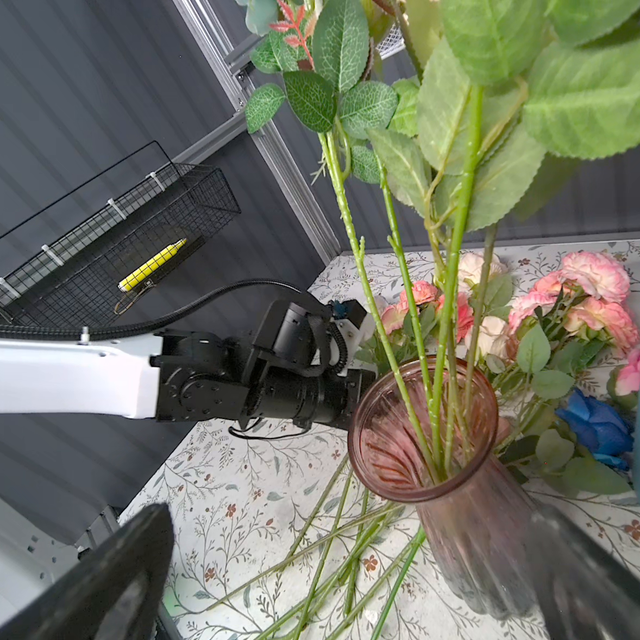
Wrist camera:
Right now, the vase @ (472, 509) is eighteen centimetres from the gripper tips.
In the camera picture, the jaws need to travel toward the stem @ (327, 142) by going up.
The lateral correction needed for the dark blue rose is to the right.
